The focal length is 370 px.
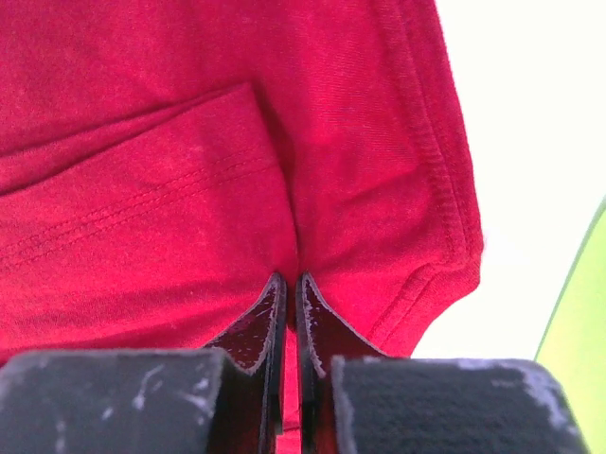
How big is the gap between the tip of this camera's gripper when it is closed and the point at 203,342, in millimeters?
46

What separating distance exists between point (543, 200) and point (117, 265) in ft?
0.526

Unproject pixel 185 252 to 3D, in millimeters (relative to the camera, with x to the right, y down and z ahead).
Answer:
(-42, 8, 131)

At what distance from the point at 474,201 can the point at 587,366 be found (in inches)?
5.38

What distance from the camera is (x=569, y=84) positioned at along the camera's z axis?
0.119m

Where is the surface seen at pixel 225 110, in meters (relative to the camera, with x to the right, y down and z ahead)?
(-0.024, -0.037, 0.114)

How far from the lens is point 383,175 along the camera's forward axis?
126 millimetres

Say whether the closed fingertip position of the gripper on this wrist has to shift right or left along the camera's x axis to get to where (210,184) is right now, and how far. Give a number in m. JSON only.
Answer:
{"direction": "left", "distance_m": 0.027}

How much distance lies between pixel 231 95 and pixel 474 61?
7.5cm

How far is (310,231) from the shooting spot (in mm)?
134

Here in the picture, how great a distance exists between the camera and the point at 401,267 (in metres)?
0.137

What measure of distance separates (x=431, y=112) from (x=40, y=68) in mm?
116

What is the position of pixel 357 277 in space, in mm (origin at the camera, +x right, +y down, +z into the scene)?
(20, 17, 137)

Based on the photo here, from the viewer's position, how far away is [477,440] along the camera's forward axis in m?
0.030

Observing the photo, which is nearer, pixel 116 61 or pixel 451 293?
pixel 116 61

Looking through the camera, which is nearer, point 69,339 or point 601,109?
point 601,109

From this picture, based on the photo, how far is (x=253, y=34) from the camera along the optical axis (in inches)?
4.14

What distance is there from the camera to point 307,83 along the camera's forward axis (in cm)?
11.1

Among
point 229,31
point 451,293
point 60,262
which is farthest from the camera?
point 451,293

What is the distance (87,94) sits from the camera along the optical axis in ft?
0.361

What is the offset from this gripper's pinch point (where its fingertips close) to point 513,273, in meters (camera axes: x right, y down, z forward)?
(0.095, -0.001, 0.010)

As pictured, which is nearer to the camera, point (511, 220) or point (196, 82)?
point (196, 82)

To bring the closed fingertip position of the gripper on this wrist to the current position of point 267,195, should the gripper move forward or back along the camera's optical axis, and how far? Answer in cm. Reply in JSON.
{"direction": "back", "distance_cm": 2.1}

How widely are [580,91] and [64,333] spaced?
0.672 feet

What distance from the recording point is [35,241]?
0.126 meters

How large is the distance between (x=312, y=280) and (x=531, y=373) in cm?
10.1

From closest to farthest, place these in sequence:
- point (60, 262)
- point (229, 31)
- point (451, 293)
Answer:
point (229, 31)
point (60, 262)
point (451, 293)
